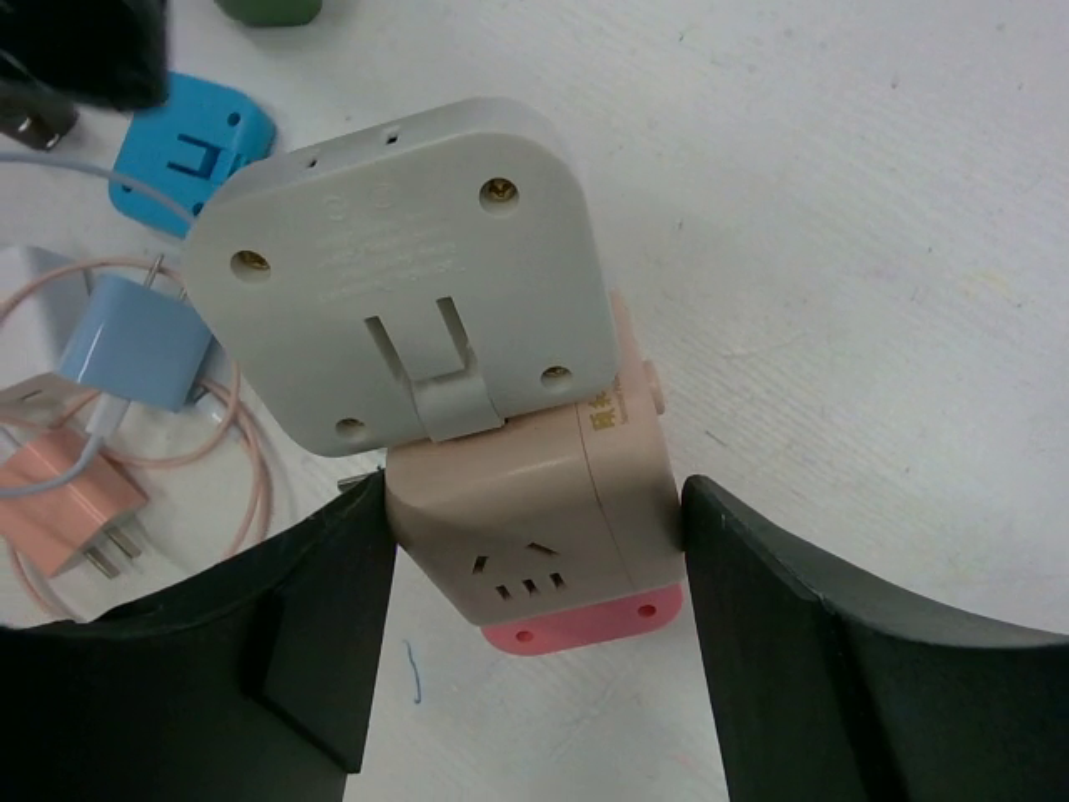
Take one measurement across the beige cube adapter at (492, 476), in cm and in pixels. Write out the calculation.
True size ~ 5.4 cm
Opposite edges: (389, 502), (661, 436)
Size in pixels = sqrt((661 - 389)**2 + (502 - 436)**2) = 280 px
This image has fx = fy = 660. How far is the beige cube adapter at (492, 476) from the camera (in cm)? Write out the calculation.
Depth = focal length * true size / size in pixels = 660 * 5.4 / 280 = 12.7 cm
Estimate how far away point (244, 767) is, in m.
0.073
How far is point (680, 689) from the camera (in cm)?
23.4
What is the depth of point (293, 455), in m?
0.265
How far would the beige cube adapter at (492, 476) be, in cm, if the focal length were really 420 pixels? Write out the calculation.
Depth = focal length * true size / size in pixels = 420 * 5.4 / 280 = 8.1 cm
